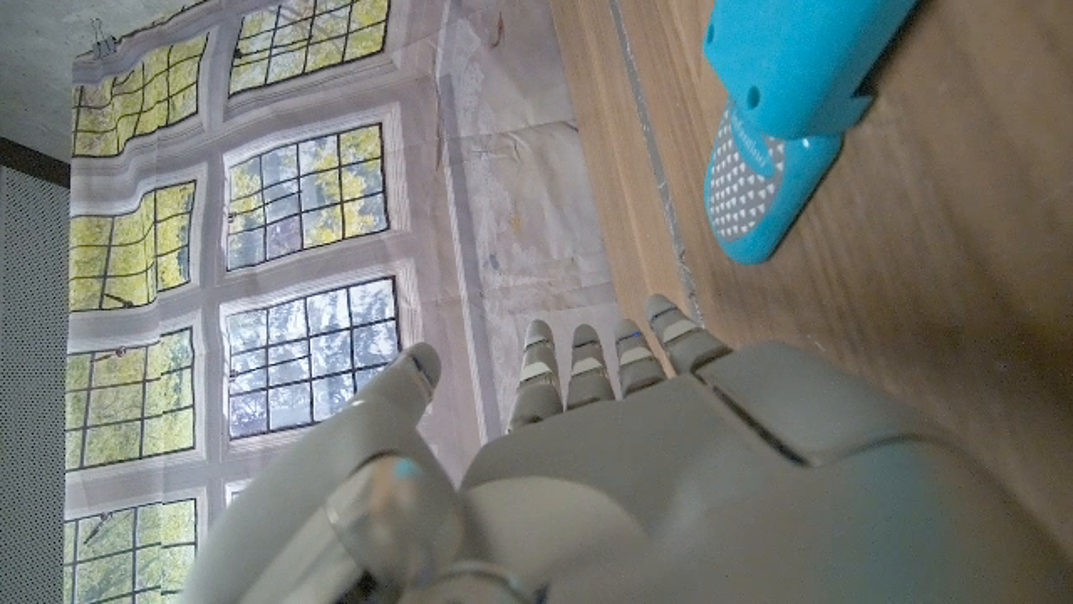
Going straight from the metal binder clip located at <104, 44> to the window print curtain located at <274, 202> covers 0.555 meters.
